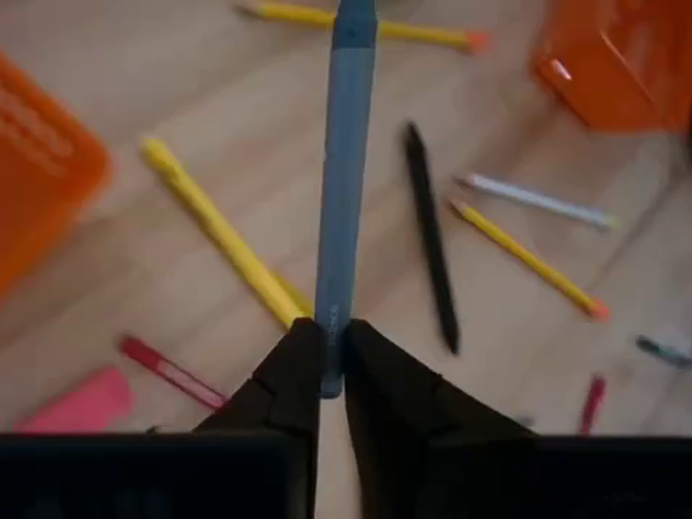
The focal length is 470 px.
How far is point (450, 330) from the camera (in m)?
0.286
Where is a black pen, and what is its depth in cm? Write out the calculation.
Position in the image: (415, 156)
Edges: (410, 123), (453, 352)
Size in pixels = sqrt((453 - 410)**2 + (352 - 123)**2) = 233 px
True size ~ 14.2 cm
Depth = focal length * true size / size in pixels = 470 * 14.2 / 233 = 28.6 cm
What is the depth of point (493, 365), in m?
0.312
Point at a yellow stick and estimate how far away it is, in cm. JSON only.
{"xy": [588, 303], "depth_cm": 35.6}
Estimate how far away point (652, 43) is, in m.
0.379
